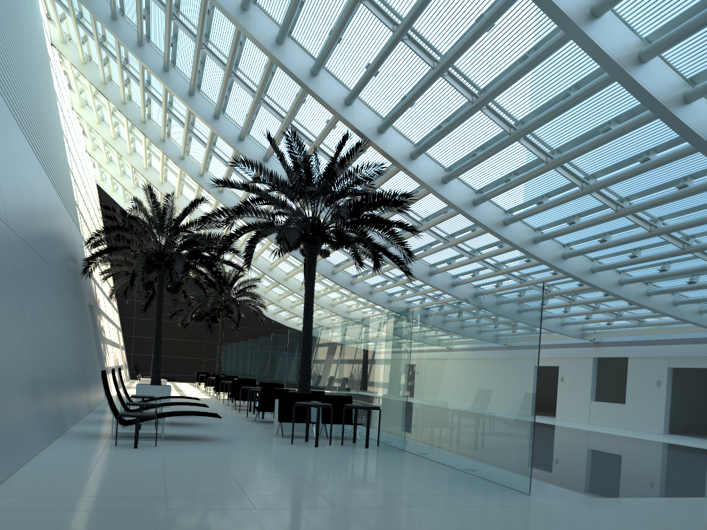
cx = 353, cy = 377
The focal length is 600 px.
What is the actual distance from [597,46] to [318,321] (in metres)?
30.8

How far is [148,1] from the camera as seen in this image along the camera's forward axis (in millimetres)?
16166

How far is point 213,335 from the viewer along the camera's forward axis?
43037 mm

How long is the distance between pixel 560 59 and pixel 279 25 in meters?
26.7

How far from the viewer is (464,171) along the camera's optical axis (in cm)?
1355

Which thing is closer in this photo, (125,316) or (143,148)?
(143,148)

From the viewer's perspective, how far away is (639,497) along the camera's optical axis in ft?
26.4

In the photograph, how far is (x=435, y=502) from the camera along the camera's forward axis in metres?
6.70

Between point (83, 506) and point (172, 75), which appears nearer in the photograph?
point (83, 506)

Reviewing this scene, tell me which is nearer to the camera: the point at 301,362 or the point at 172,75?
the point at 301,362

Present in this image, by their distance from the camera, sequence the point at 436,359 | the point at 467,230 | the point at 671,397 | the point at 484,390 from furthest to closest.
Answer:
the point at 671,397 > the point at 467,230 > the point at 436,359 > the point at 484,390

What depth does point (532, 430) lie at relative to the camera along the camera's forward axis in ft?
24.5

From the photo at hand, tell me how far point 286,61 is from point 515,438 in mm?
10028

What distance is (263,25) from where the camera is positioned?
1299cm

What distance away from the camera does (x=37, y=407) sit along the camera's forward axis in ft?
28.6

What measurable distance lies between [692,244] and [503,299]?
7.32 metres

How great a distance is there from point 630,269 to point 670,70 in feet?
25.8

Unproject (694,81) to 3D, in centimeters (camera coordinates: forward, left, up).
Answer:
(896, -508, 440)

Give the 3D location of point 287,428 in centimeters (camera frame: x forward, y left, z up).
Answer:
(1339, 147, -116)

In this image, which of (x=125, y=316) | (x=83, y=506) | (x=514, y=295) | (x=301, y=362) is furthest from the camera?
(x=125, y=316)

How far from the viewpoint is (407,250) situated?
1432 centimetres

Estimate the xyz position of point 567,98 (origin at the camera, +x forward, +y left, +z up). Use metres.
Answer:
(10.04, -3.58, 4.65)

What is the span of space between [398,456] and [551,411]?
24.6m
